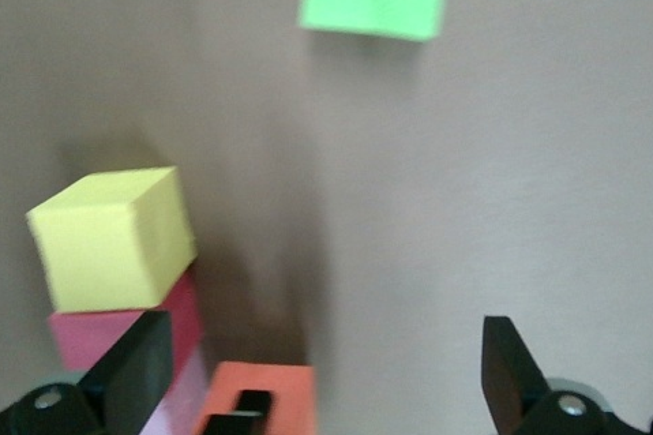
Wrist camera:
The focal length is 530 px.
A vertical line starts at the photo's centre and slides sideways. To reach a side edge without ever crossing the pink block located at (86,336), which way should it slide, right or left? right
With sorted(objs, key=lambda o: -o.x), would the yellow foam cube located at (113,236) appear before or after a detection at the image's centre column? after
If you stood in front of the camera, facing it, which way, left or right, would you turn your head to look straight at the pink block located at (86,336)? right
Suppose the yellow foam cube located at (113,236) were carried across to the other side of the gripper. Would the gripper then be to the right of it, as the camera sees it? no
